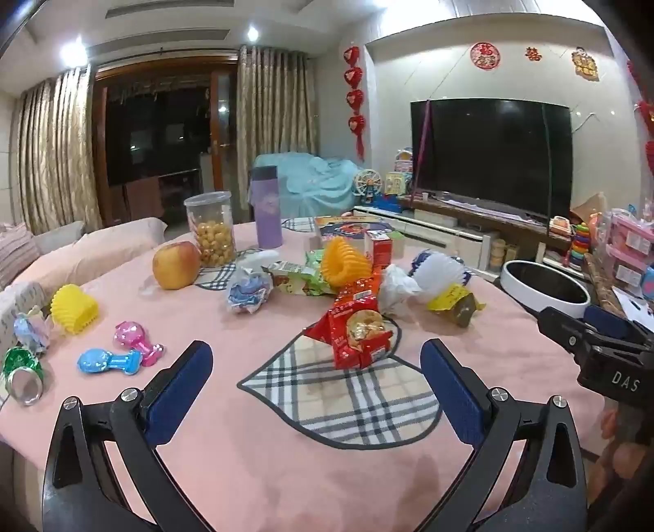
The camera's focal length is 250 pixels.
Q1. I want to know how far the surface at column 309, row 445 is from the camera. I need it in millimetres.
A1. 160

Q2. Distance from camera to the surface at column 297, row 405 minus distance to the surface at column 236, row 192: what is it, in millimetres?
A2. -2460

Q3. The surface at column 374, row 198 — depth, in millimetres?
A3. 2068

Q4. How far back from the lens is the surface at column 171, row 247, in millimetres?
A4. 390

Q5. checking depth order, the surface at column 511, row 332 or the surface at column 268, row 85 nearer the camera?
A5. surface at column 511, row 332

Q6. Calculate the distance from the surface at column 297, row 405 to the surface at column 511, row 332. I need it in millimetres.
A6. 287

